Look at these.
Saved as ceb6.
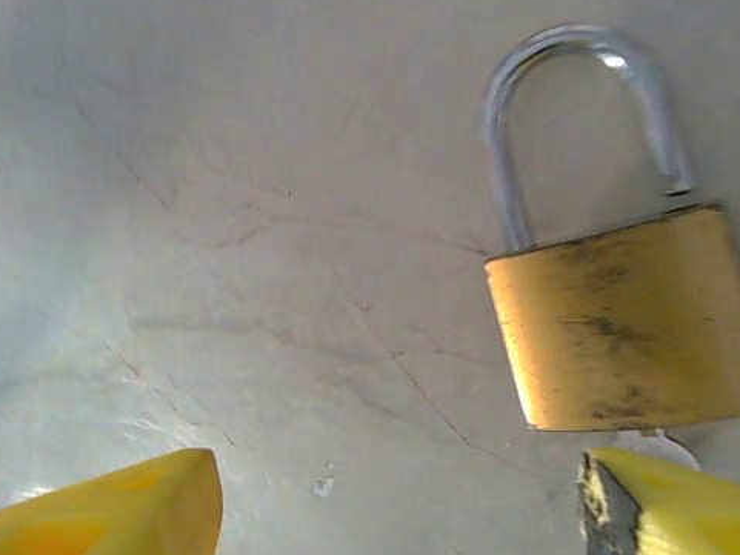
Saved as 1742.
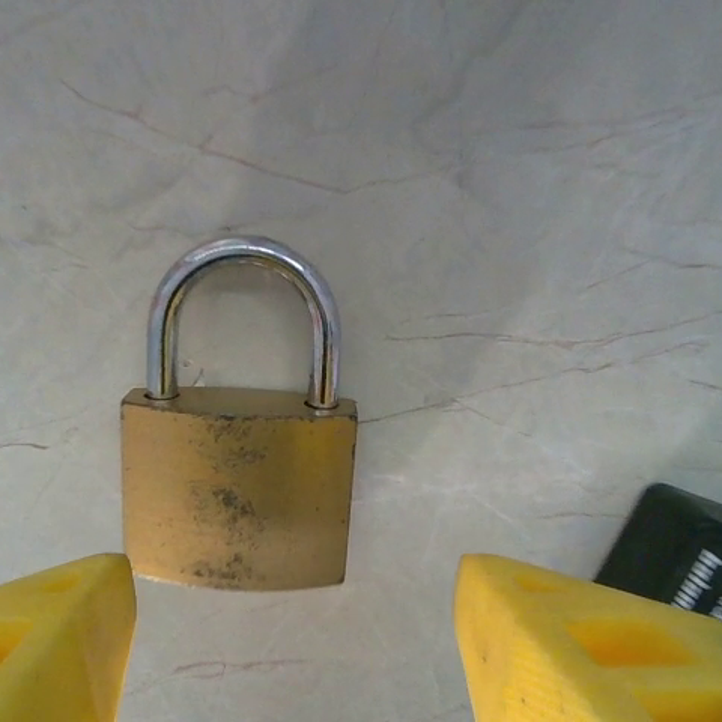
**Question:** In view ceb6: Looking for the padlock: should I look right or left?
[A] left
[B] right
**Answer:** [B] right

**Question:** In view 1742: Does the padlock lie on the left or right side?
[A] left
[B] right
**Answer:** [A] left

